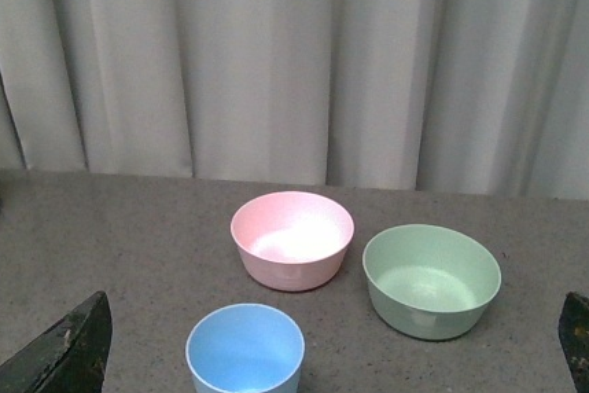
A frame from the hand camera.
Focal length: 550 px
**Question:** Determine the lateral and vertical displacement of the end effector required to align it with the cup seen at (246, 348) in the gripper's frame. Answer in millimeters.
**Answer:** Go 33 millimeters left and 236 millimeters down.

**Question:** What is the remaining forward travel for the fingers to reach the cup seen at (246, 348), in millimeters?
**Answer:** About 211 millimeters along the axis.

